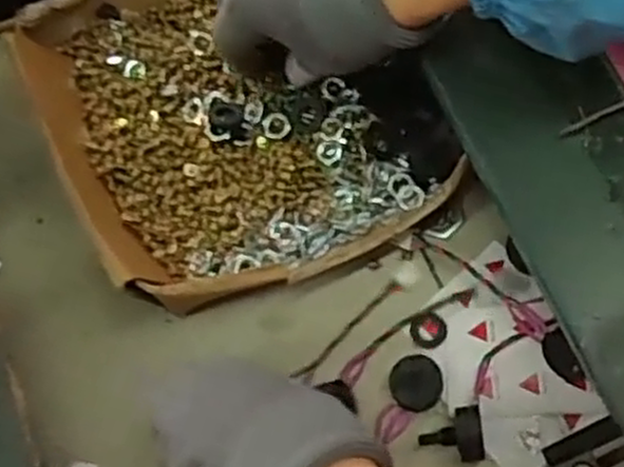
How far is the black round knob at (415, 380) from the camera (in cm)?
43.5
